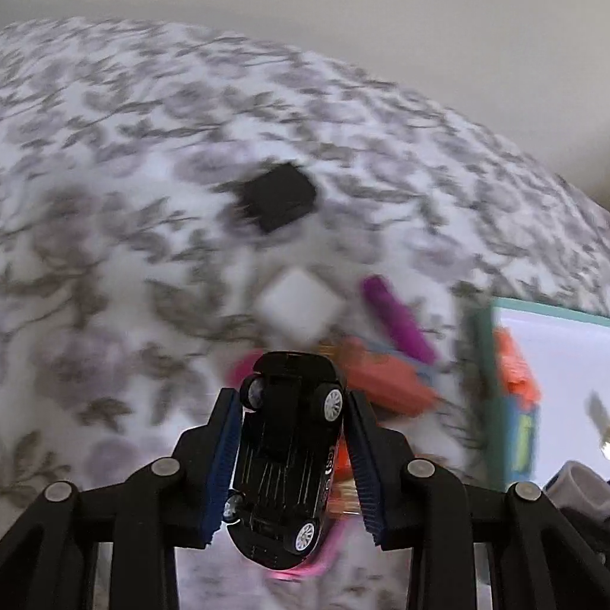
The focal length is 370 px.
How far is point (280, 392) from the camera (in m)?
0.11
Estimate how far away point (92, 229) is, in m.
0.24
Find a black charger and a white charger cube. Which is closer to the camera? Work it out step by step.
Black charger: pixel (279, 196), depth ≈ 25.7 cm
White charger cube: pixel (300, 303), depth ≈ 22.4 cm
Depths: 22.4 < 25.7
Closer: white charger cube
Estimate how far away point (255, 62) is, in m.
0.38
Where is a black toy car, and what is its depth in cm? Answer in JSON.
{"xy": [285, 449], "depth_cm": 10.3}
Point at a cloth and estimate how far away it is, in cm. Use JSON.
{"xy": [15, 241], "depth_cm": 22.3}
